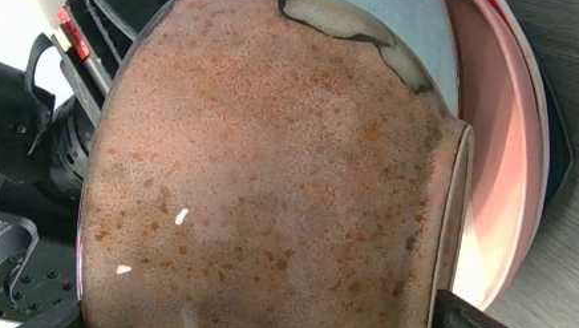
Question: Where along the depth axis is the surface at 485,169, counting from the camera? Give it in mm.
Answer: Looks like 293 mm.

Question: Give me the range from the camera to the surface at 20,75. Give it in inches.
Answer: 11.3 in from the camera.

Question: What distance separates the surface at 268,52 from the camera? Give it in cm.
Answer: The camera is 11.3 cm from the surface at 268,52.

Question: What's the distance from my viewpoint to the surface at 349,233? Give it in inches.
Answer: I'd estimate 4.1 in.

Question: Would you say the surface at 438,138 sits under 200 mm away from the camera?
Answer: yes

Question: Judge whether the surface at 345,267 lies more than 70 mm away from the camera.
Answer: yes

